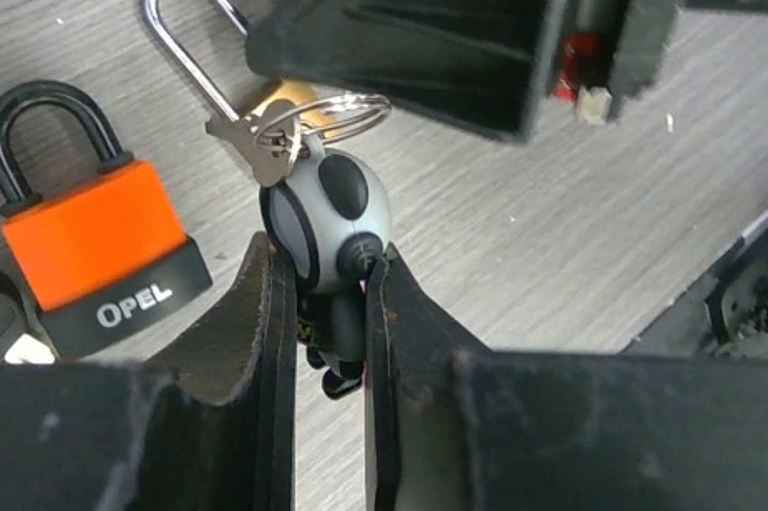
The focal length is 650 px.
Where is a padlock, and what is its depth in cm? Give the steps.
Position in the image: (110, 264)
Edges: (20, 86), (141, 330)
Span in pixels = sqrt((141 - 20)^2 + (330 - 86)^2) = 272 px
True span ≈ 7.2 cm
Distance from the camera = focal length * true span / span in pixels = 650 * 7.2 / 272 = 17.2 cm
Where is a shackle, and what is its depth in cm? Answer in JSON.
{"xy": [37, 93], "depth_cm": 16.9}
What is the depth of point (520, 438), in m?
0.033
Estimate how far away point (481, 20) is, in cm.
15.1
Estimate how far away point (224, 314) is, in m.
0.098
